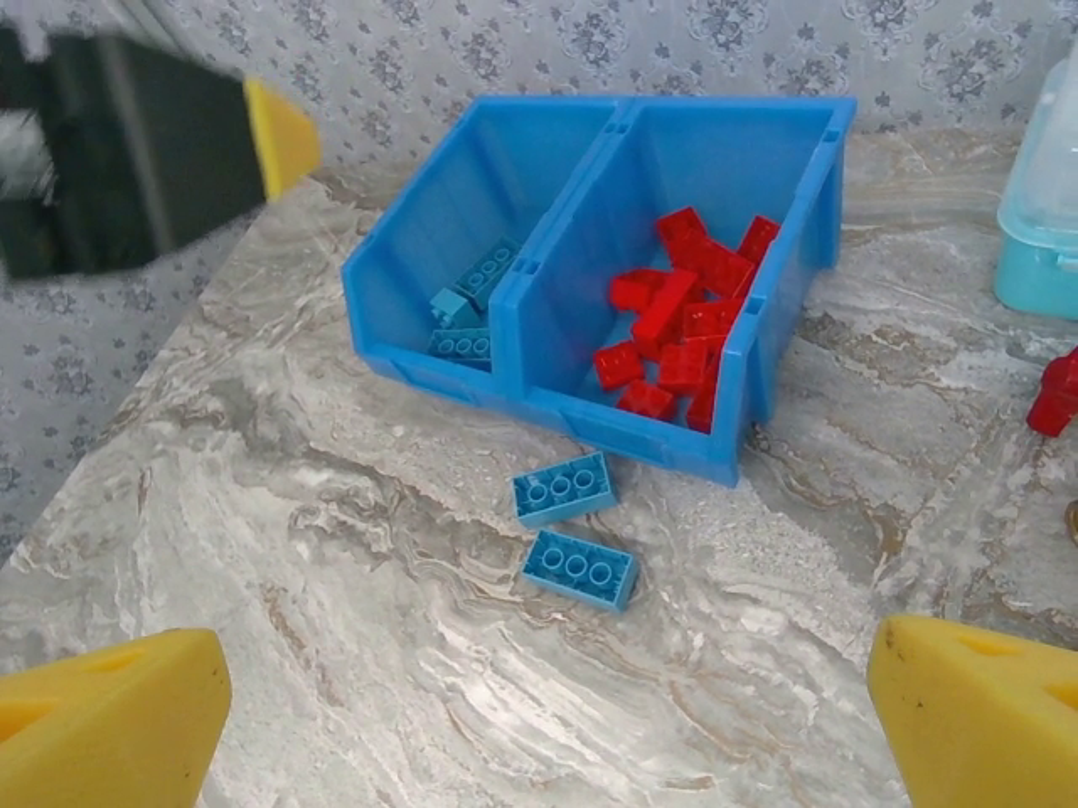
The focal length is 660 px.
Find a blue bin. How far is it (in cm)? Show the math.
Pixel: (575, 177)
Edges: (537, 423), (644, 99)
Span in pixels = √((644 − 537)² + (423 − 99)²) = 341 px
Real span ≈ 24.5 cm
Distance = focal length × real span ÷ span in pixels = 660 × 24.5 ÷ 341 = 47.4 cm
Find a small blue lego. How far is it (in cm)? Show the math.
Pixel: (593, 573)
Edges: (529, 550), (632, 587)
Span in pixels = √((632 − 529)² + (587 − 550)²) = 109 px
Real span ≈ 6.8 cm
Distance = focal length × real span ÷ span in pixels = 660 × 6.8 ÷ 109 = 41.2 cm
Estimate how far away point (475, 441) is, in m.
0.499
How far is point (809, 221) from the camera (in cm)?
40.2
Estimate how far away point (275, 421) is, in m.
0.588
